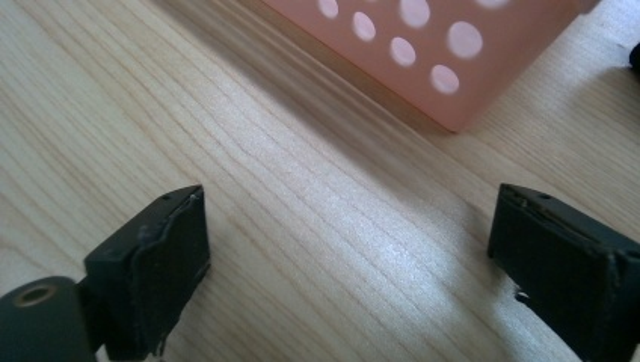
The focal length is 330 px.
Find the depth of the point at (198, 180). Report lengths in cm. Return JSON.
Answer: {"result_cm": 11.0}
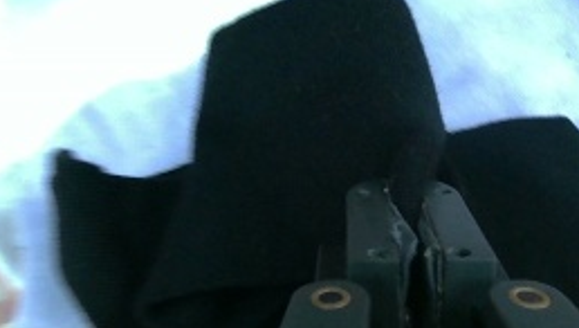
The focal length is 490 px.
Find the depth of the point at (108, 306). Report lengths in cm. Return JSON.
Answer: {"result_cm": 11.6}
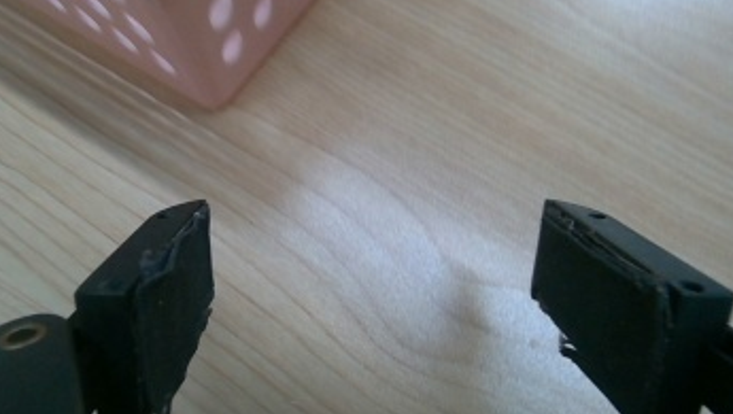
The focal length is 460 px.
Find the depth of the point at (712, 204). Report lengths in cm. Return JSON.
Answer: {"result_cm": 14.6}
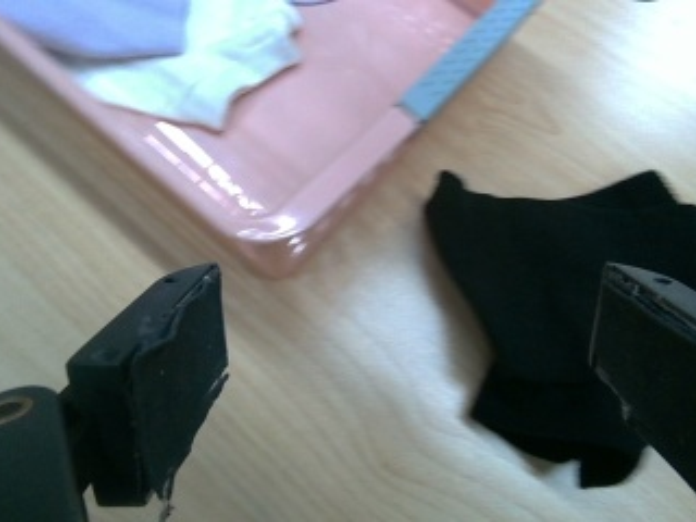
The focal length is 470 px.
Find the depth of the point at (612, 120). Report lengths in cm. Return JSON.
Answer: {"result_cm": 24.8}
